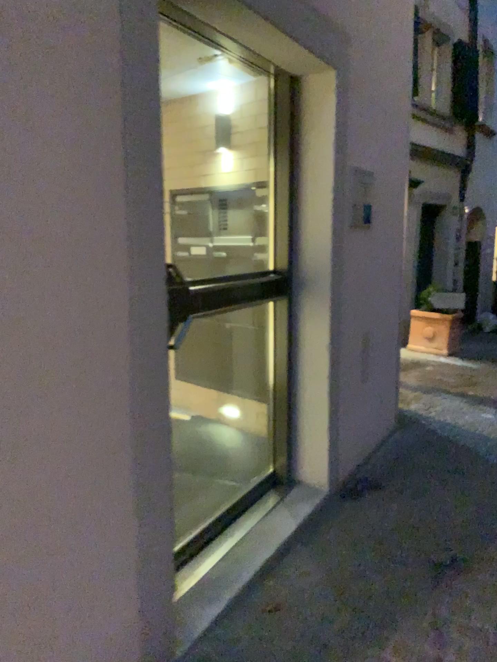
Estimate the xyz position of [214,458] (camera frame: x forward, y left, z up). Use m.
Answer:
(3.37, 0.20, -0.81)

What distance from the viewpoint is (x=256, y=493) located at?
9.02 ft

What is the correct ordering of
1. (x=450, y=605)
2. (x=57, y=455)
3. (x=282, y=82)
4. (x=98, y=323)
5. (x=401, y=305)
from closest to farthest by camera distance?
(x=57, y=455) → (x=98, y=323) → (x=450, y=605) → (x=282, y=82) → (x=401, y=305)

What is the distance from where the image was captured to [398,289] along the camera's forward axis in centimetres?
375

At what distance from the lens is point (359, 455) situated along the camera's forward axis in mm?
3307

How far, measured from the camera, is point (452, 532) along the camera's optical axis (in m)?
2.61

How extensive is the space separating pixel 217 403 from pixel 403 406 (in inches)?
66.2

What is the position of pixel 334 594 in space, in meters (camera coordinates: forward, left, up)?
(2.12, -0.33, -1.03)

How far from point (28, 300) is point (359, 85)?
96.0 inches

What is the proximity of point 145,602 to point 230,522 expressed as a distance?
3.17ft

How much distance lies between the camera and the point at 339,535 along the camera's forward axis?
8.36ft

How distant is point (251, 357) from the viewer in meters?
3.00

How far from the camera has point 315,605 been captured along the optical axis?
2059 millimetres

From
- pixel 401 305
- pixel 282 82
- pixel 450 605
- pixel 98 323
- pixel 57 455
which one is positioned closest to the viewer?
pixel 57 455

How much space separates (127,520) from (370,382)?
2.13 meters

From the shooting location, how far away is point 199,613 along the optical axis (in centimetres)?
194

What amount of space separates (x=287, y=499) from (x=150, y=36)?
2.14m

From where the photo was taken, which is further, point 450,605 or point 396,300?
point 396,300

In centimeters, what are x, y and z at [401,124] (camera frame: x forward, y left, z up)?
(318, -87, 114)

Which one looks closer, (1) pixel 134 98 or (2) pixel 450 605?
(1) pixel 134 98

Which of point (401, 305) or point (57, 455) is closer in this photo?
point (57, 455)

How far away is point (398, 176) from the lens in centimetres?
321

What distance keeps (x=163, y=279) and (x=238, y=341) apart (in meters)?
1.42
